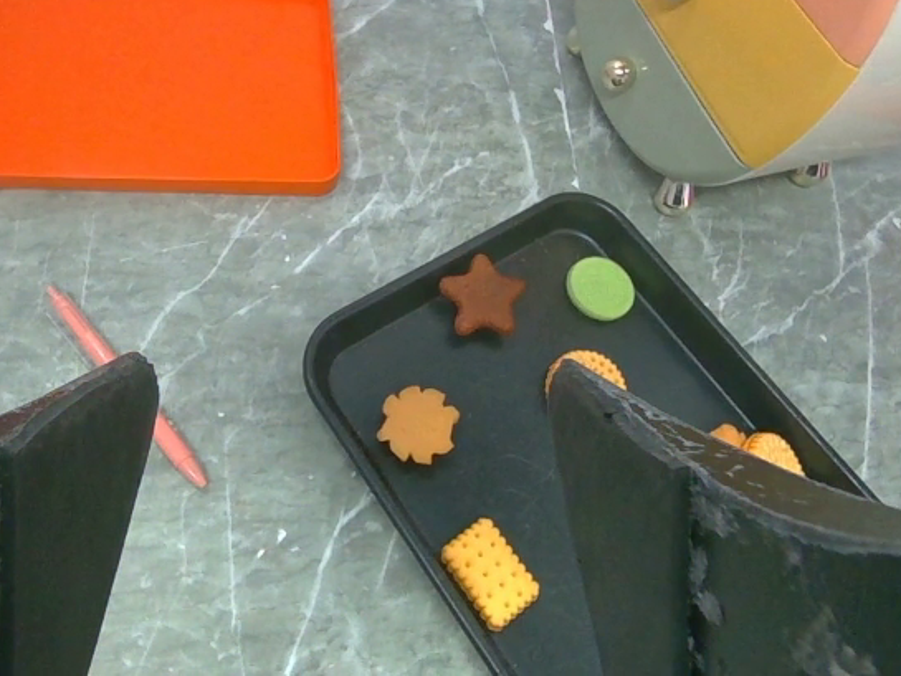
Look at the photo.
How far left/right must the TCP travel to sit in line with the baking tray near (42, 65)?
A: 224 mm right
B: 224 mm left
B
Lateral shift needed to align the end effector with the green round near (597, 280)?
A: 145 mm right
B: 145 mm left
A
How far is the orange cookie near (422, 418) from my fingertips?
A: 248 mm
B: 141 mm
A
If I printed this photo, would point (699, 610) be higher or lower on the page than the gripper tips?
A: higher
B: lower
B
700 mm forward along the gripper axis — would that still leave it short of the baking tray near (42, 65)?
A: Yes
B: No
B
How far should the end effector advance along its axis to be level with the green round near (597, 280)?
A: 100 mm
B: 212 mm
B
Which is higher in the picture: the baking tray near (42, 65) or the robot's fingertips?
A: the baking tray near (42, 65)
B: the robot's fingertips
A
